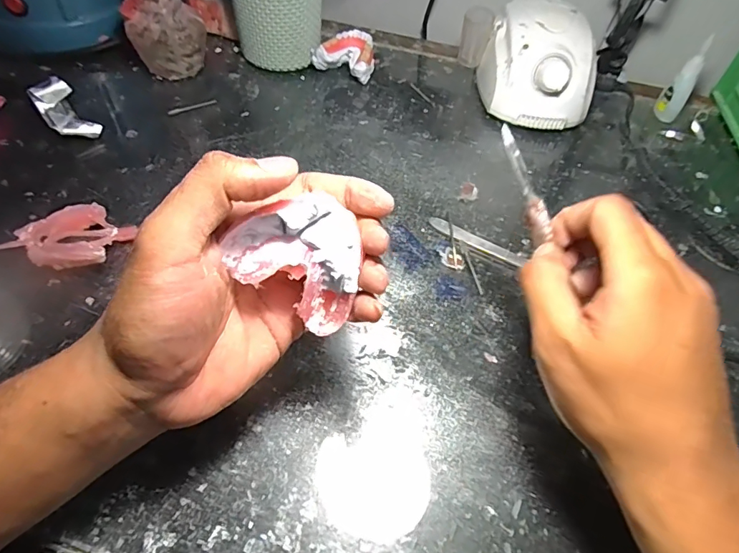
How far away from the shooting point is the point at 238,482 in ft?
0.83

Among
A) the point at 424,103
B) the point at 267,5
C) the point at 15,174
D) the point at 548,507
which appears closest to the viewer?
the point at 548,507

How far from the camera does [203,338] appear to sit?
189mm

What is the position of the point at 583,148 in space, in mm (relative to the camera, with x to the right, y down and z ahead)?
(219, -131, 470)

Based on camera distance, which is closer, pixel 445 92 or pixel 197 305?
pixel 197 305

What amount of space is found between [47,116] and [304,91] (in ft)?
0.79

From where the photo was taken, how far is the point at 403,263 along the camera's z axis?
0.36 meters

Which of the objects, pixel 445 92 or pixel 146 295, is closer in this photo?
pixel 146 295

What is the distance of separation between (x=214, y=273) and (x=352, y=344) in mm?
140

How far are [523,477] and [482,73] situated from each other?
413 millimetres

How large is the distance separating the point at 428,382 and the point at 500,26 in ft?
1.26

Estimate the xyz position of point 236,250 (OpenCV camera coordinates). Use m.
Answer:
(-0.060, -0.012, 0.209)

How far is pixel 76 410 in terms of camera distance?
181 millimetres

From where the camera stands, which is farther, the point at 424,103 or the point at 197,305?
the point at 424,103

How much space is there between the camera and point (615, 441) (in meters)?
0.19

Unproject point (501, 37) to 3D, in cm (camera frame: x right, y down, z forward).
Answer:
(13.5, -24.4, 47.0)

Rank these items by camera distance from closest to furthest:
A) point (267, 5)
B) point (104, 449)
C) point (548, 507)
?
point (104, 449), point (548, 507), point (267, 5)

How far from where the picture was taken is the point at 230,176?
0.576 feet

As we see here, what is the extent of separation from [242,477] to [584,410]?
180 mm

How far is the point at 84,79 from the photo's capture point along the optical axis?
19.21 inches

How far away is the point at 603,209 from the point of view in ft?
0.71

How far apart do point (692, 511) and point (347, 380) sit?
18.3 centimetres

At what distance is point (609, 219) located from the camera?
8.35 inches
